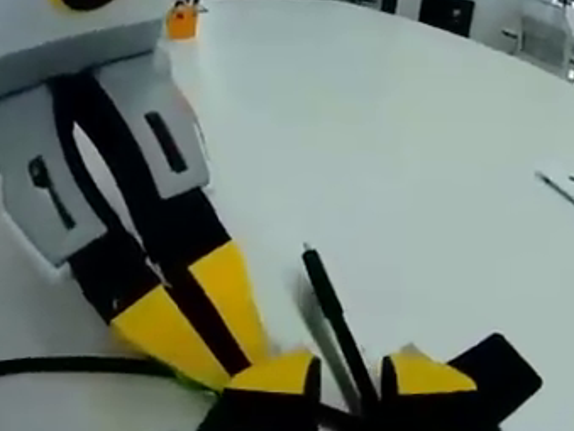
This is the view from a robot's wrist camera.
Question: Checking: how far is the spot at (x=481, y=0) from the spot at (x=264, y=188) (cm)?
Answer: They're about 265.6 cm apart.

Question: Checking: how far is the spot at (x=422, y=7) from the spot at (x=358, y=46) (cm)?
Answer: They're about 223.7 cm apart.

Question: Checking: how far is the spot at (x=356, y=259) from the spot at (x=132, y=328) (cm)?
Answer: They're about 11.6 cm apart.

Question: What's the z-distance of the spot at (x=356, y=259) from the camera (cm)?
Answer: The depth is 17.7 cm.

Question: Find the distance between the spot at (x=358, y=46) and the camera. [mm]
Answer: 598 mm, roughly.

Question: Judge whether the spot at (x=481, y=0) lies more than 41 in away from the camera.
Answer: Yes.

